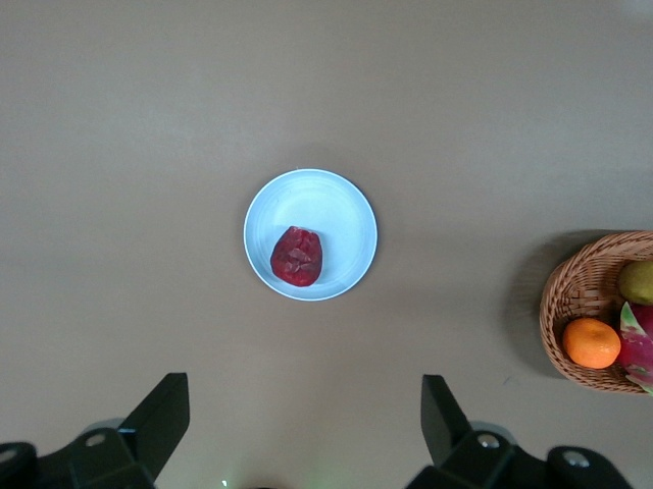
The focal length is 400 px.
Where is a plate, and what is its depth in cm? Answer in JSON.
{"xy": [318, 201], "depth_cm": 60.3}
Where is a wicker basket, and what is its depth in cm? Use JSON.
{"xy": [582, 287], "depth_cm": 60.8}
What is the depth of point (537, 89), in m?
0.574
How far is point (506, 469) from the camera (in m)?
0.096
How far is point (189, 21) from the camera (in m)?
0.563
